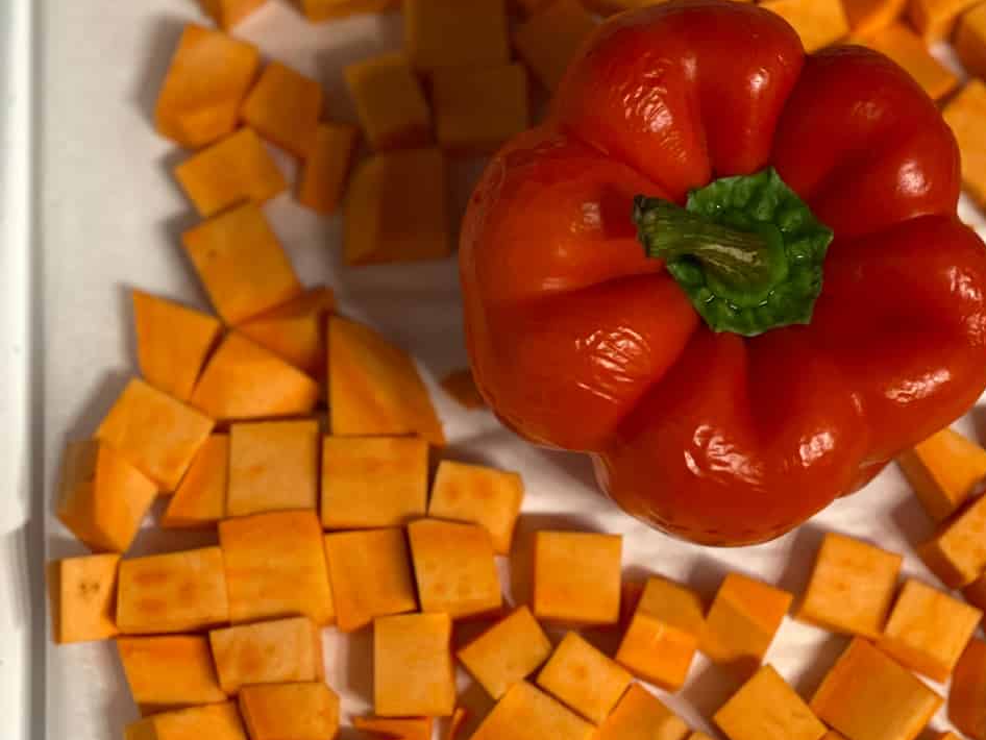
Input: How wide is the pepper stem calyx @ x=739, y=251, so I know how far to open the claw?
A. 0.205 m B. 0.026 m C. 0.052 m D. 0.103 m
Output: B.
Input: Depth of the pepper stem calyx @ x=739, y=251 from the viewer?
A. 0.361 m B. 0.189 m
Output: A.
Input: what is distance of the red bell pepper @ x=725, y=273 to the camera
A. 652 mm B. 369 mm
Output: B.
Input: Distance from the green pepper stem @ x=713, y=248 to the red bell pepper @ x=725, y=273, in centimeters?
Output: 1.0 cm
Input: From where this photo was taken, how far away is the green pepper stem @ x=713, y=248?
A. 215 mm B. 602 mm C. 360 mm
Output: C.
